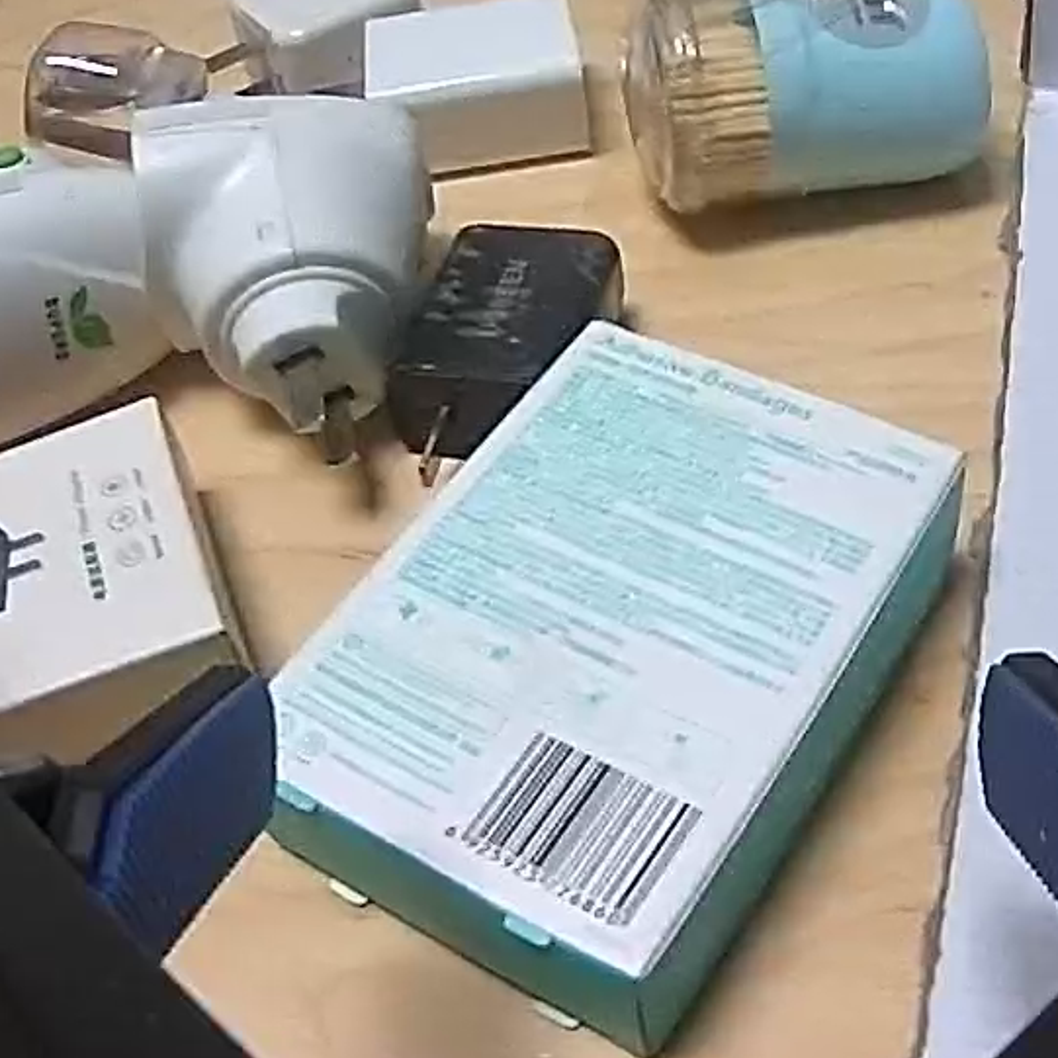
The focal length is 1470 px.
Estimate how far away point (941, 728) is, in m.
0.221
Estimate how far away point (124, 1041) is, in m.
0.062
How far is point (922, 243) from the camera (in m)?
0.307
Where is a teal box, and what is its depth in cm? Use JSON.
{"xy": [601, 681], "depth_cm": 19.7}
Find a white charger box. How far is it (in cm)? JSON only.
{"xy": [493, 83], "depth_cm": 32.6}
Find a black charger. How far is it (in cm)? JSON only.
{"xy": [515, 294], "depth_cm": 27.5}
